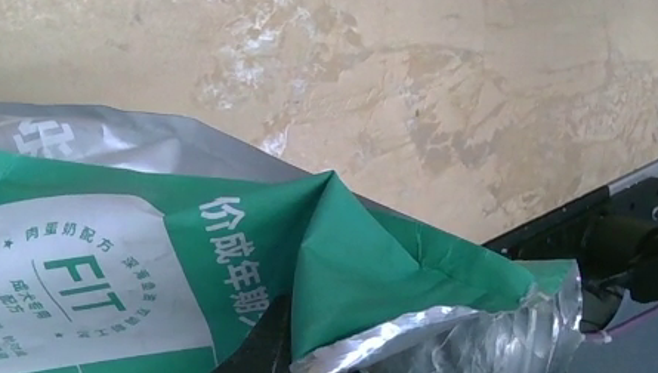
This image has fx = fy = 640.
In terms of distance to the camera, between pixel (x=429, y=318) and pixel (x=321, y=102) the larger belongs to pixel (x=321, y=102).
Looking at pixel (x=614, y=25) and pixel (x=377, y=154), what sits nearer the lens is pixel (x=377, y=154).
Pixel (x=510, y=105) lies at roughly 21 inches from the camera.
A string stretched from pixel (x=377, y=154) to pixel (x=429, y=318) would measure 14 inches.
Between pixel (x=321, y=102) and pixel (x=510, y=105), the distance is 7 inches.
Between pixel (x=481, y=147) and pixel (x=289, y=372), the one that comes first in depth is pixel (x=289, y=372).
